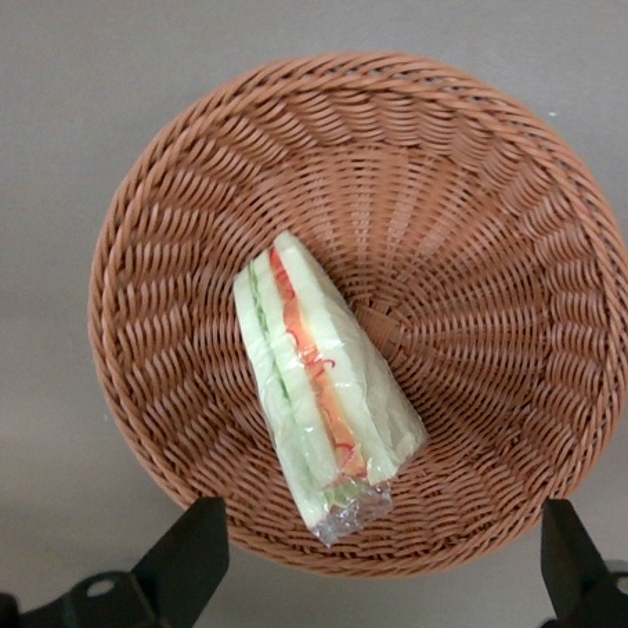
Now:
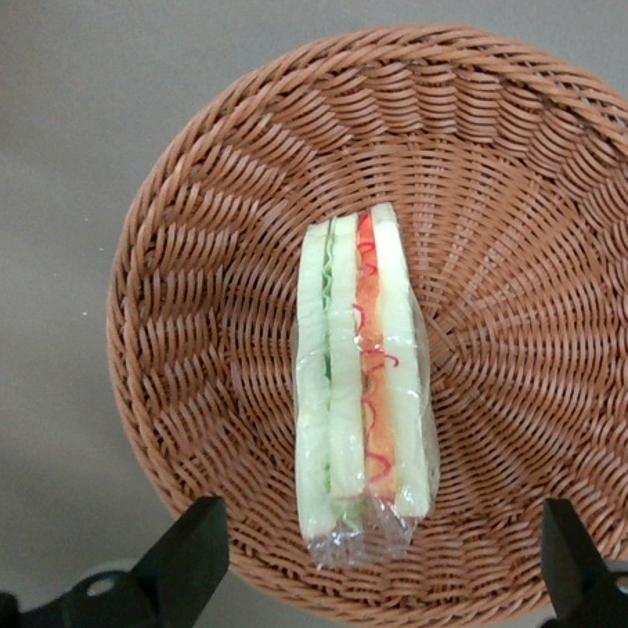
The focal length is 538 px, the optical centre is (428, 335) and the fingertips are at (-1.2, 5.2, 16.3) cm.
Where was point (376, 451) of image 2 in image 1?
[339, 441]
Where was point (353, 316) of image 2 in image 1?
[288, 339]
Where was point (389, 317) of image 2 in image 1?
[315, 328]
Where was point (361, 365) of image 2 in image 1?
[307, 377]
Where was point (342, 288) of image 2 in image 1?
[273, 319]
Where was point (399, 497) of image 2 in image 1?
[368, 470]
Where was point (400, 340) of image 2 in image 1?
[330, 344]
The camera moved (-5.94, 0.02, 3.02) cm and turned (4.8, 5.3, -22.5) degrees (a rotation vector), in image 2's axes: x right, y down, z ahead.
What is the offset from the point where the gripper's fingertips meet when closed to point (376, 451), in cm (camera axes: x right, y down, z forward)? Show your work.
Same point in image 1: (339, 441)
Lens distortion: small
Corrected for the turn = (339, 441) rotated by (-4.8, -5.3, 22.5) degrees = (242, 436)
Parallax in x = 242 - 376 = -134 px
Pixels from centre = 242 - 428 = -186 px
Depth = (focal length · move right - pixels from centre · move ahead) / parallax = (538 · (-5.94) - (-186) · 3.02) / (-134) = (-3195.72 - (-561.72)) / (-134) = -2634 / (-134) = 19.7 cm
Right of the camera = (x - centre x) · depth / focal length = (376 - 428) · 19.7 / 538 = -1.9 cm
Down from the camera = (y - centre y) · depth / focal length = (451 - 335) · 19.7 / 538 = 4.2 cm
From the fingertips = (right, down, depth) - fingertips = (-1.9, 4.2, 19.7) - (-1.2, 5.2, 16.3) = (-0.7, -1.0, 3.4) cm
Is that point where the fingertips would close? no
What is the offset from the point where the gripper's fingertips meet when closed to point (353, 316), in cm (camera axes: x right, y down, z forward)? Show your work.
Same point in image 1: (288, 339)
Lens distortion: small
Corrected for the turn = (288, 339) rotated by (-4.8, -5.3, 22.5) degrees = (235, 318)
Parallax in x = 235 - 353 = -118 px
Pixels from centre = 235 - 428 = -193 px
Depth = (focal length · move right - pixels from centre · move ahead) / parallax = (538 · (-5.94) - (-193) · 3.02) / (-118) = (-3195.72 - (-582.86)) / (-118) = -2612.86 / (-118) = 22.1 cm
Right of the camera = (x - centre x) · depth / focal length = (353 - 428) · 22.1 / 538 = -3.1 cm
Down from the camera = (y - centre y) · depth / focal length = (316 - 335) · 22.1 / 538 = -0.8 cm
From the fingertips = (right, down, depth) - fingertips = (-3.1, -0.8, 22.1) - (-1.2, 5.2, 16.3) = (-1.9, -6.0, 5.8) cm
Is that point where the fingertips would close? no
